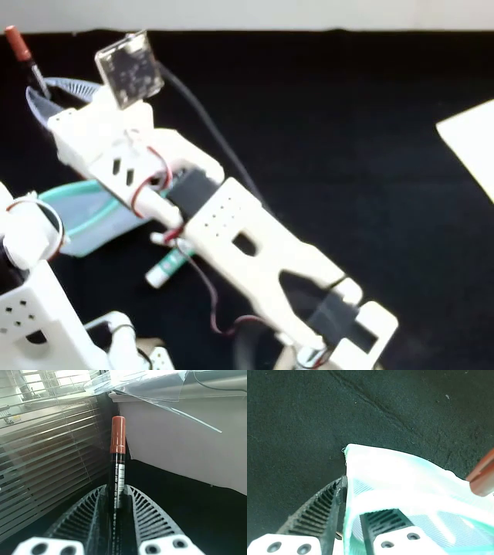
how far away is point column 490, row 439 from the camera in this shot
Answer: 23.1 cm
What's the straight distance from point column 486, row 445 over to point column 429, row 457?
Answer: 7.3 cm
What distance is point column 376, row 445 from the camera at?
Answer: 26.6 cm
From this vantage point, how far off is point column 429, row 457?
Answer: 25.0 cm
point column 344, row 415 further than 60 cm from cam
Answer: no
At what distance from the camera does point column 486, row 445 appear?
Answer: 23.3 cm
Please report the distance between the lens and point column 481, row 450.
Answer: 23.4 cm
